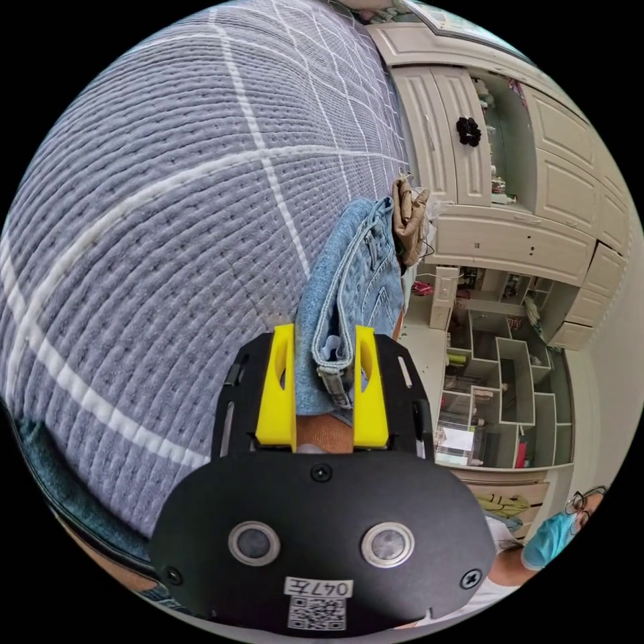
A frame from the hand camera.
Say the depth of pixel column 425, row 301.
1. 412.5 cm 2. 770.9 cm 3. 1440.9 cm 4. 2693.1 cm
=> 1.
Say the depth of the folded beige garment located at column 408, row 215.
1. 105.9 cm 2. 74.1 cm
=> 1.
Say the depth of pixel column 223, row 269.
1. 22.7 cm 2. 36.9 cm
=> 1.
Say the depth of pixel column 384, row 210.
1. 50.6 cm 2. 110.1 cm
=> 1.
Say the depth of pixel column 232, row 299.
1. 46.7 cm 2. 24.8 cm
=> 2.
Say the depth of pixel column 255, row 286.
1. 49.3 cm 2. 28.1 cm
=> 2.
Is pixel column 420, row 320 further away from the camera than pixel column 332, row 228?
1. No 2. Yes
=> 2.
